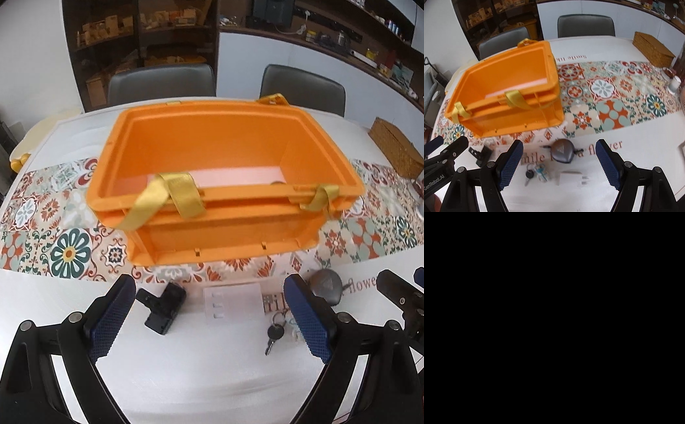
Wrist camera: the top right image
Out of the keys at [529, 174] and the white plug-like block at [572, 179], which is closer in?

That's the white plug-like block.

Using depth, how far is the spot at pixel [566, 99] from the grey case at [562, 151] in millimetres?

Roughly 161mm.

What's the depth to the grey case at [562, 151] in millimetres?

Estimated at 230mm.

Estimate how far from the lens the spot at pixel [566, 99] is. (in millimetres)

The spot at pixel [566, 99] sits about 341mm away.

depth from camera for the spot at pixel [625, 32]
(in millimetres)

907mm.

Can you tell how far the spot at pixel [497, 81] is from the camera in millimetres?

Roughly 352mm from the viewpoint.

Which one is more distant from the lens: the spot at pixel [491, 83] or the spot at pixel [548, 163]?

I'd go with the spot at pixel [491, 83].

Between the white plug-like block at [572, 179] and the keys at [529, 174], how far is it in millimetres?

Around 100mm.

